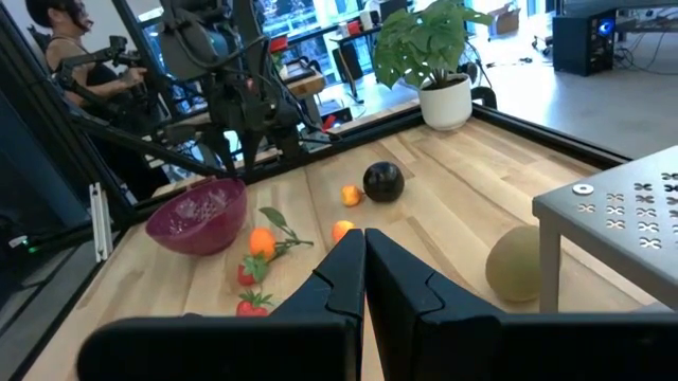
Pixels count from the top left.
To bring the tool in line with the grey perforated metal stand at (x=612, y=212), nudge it right.
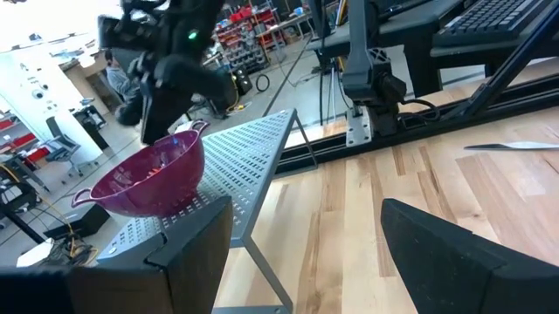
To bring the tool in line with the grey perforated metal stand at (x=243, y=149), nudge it left.
